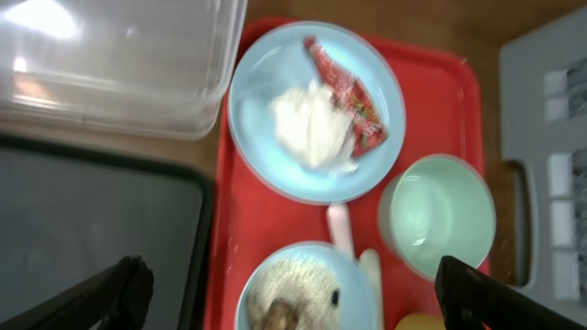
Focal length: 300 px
14 inches of clearance, enough for the plate at pixel (276,68)?
Yes
I'd like the distance from the camera to the plate at pixel (276,68). Round it.
12 inches
